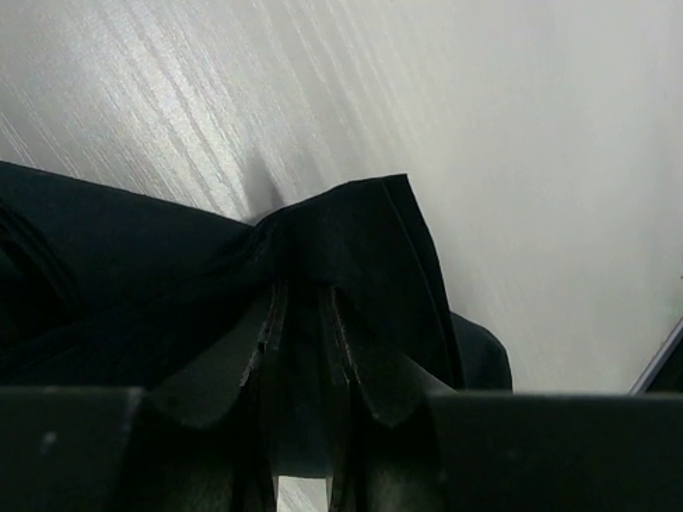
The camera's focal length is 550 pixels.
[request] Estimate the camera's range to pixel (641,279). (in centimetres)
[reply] around 29.5 cm
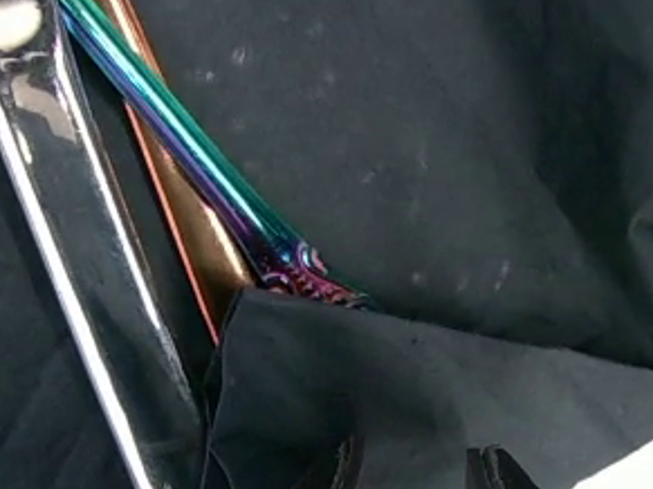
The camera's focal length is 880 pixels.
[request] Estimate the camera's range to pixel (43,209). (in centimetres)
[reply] around 12.1 cm
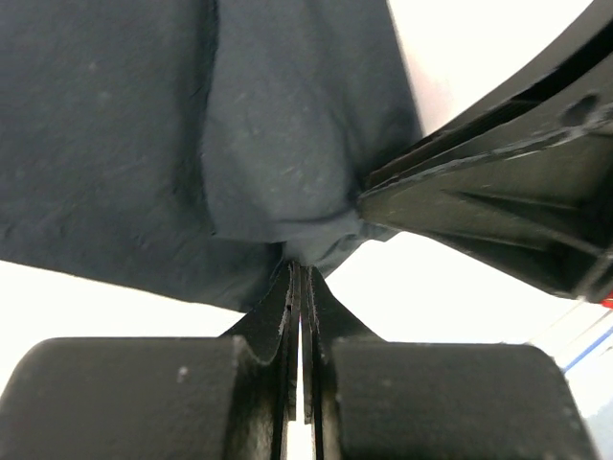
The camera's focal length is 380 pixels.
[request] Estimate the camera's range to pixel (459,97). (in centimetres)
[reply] around 16.7 cm
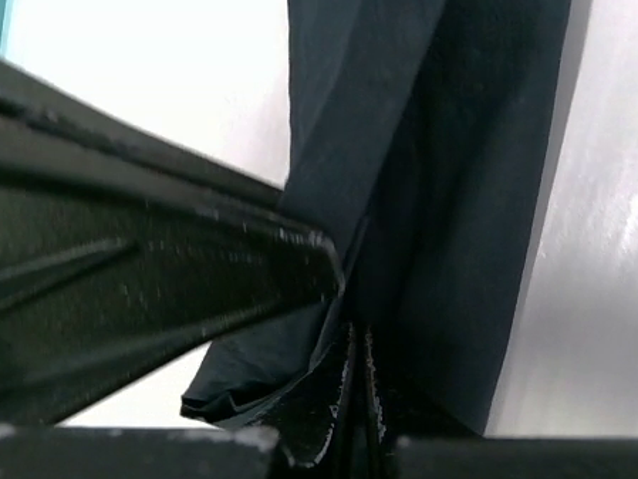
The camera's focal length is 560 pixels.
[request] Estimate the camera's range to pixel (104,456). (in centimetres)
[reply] around 3.4 cm
